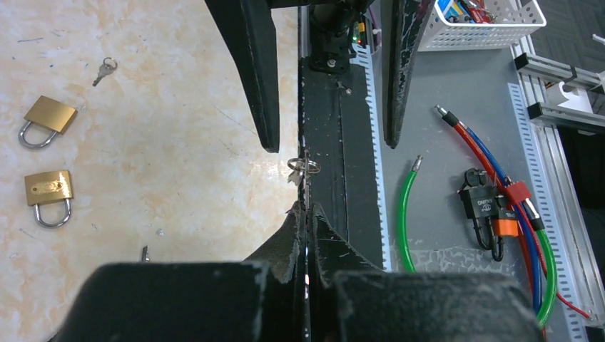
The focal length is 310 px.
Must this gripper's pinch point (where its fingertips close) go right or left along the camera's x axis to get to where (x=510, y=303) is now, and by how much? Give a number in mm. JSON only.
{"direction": "right", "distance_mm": 21}

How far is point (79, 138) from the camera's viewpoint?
0.345 metres

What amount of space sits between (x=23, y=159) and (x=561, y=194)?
2.840 ft

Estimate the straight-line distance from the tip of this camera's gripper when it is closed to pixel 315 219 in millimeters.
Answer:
31

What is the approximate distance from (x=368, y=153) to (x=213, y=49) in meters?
0.272

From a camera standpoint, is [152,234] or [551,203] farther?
[551,203]

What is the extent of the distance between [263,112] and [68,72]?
36.4 centimetres

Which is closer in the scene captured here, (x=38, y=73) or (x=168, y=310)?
(x=168, y=310)

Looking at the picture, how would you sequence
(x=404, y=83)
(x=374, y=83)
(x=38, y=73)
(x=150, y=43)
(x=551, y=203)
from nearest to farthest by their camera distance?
(x=404, y=83), (x=38, y=73), (x=150, y=43), (x=374, y=83), (x=551, y=203)

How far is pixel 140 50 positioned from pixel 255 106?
36.0 cm

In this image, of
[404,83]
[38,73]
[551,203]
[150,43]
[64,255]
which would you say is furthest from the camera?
[551,203]

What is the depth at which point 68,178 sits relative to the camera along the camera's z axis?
0.321 metres

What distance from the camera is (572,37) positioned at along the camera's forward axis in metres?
2.485

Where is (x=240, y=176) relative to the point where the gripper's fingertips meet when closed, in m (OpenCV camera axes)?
(-0.086, -0.013, 0.249)

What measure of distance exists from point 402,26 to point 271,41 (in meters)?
0.065

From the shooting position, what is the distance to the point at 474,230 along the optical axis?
503mm

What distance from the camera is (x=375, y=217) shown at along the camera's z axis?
441mm

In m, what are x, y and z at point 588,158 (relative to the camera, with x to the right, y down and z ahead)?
(0.632, -0.028, 0.684)

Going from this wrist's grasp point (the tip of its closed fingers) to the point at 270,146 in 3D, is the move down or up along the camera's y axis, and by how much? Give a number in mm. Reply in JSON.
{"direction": "up", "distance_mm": 30}

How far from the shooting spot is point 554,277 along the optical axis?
489 millimetres

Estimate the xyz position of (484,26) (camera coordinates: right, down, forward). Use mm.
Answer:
(318, -262, 550)

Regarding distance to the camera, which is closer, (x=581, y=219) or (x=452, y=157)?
(x=452, y=157)

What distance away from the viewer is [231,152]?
15.89 inches

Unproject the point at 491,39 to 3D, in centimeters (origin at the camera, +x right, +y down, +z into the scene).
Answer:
(37.1, -26.6, 61.5)

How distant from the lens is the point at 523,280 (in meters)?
0.507

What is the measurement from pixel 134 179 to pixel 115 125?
0.071 meters

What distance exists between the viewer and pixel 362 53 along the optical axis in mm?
532
